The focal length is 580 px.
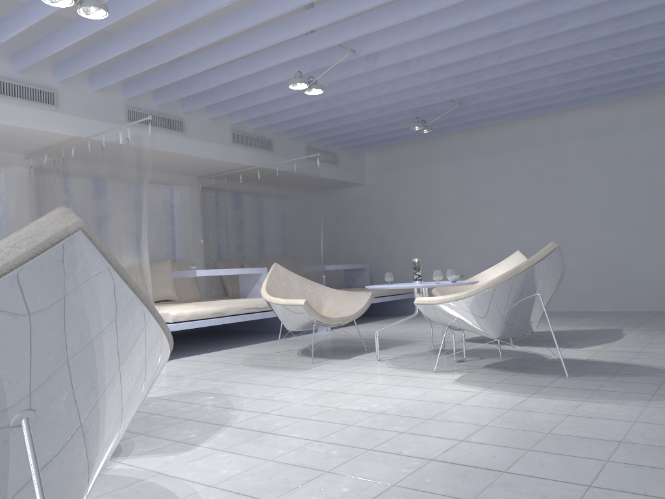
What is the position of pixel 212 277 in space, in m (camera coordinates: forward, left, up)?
(7.42, 1.54, -0.36)

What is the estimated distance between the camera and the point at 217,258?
290 inches

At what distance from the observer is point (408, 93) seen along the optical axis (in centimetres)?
615

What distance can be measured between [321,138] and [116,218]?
3511 mm

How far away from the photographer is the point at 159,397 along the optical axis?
3233 mm

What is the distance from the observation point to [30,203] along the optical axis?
18.6ft

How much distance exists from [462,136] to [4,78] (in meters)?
5.67

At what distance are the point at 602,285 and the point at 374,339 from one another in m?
3.36

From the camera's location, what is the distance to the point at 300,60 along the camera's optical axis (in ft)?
17.1

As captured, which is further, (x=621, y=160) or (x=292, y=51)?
(x=621, y=160)

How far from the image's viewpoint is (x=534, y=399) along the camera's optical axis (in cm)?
272

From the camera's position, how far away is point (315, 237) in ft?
21.1

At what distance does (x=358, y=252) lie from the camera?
9.17 meters

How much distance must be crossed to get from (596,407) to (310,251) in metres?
4.24

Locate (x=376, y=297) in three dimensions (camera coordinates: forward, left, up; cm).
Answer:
(743, -57, -62)

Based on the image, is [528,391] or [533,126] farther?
[533,126]

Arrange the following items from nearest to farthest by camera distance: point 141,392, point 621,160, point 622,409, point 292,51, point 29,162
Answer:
point 141,392, point 622,409, point 292,51, point 29,162, point 621,160

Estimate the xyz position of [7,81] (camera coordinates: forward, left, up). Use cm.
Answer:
(472, 266, 138)

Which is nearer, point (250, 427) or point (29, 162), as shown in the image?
point (250, 427)

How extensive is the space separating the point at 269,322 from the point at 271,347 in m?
1.56

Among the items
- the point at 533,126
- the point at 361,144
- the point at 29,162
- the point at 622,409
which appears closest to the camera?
the point at 622,409

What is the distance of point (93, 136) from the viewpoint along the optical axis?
5.08m

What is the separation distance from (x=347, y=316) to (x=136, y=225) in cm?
188
